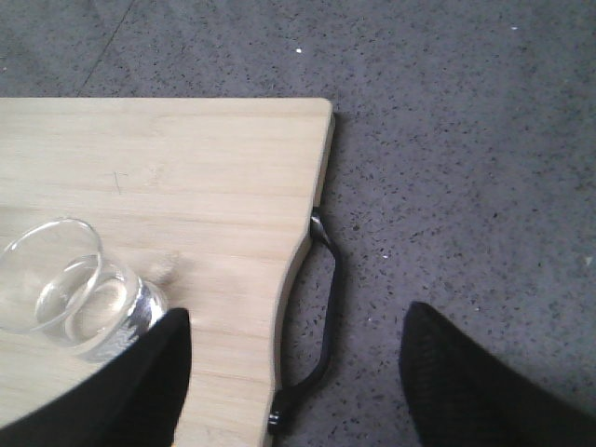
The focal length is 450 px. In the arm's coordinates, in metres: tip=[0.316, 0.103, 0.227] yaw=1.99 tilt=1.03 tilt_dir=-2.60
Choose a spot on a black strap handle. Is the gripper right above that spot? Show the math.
Black strap handle: pixel (286, 399)
Spot straight below the gripper: (355, 430)
Offset right in the picture ≈ -0.027 m
Offset up in the picture ≈ 0.011 m
Picture right, in the arm's axes = (cos(yaw), sin(yaw)) = (cos(1.99), sin(1.99)) = (-0.407, 0.913)
Picture up, in the arm's axes = (-sin(yaw), cos(yaw)) = (-0.913, -0.407)
Move = offset right × picture right + offset up × picture up = -0.027 × (-0.407, 0.913) + 0.011 × (-0.913, -0.407) = (0.001, -0.029) m
New position = tip + move = (0.316, 0.103) + (0.001, -0.029) = (0.317, 0.074) m
Length of the move = √(0.001² + (-0.029)²) = 0.029 m
Lined up (within 0.02 m)? 0.029 ≥ 0.02, so no
